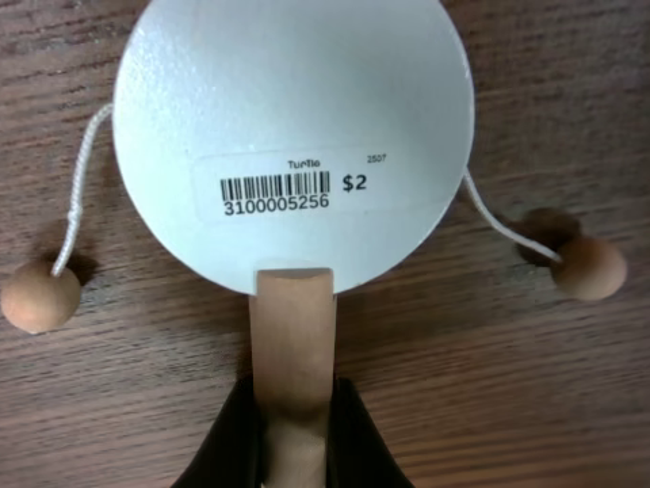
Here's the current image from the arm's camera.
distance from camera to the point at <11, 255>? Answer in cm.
7.3 cm
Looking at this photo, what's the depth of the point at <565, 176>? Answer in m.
0.083 m
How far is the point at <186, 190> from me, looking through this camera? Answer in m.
0.060 m
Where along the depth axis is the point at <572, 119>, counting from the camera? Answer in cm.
7.8 cm
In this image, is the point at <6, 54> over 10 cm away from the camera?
no
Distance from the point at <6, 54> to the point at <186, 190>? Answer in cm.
3.2 cm
